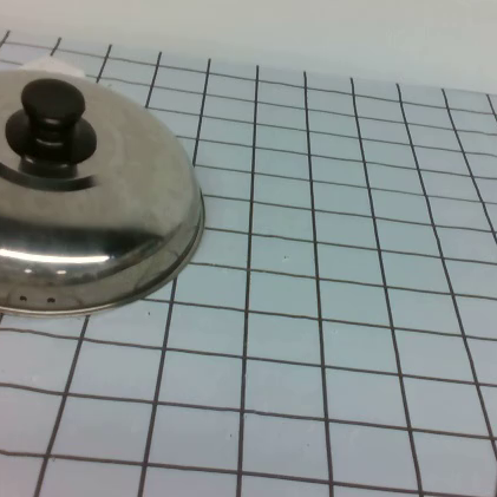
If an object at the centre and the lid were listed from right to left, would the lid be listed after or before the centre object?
After
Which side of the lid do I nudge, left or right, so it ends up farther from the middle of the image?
Right
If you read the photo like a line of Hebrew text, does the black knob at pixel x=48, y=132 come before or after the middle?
After
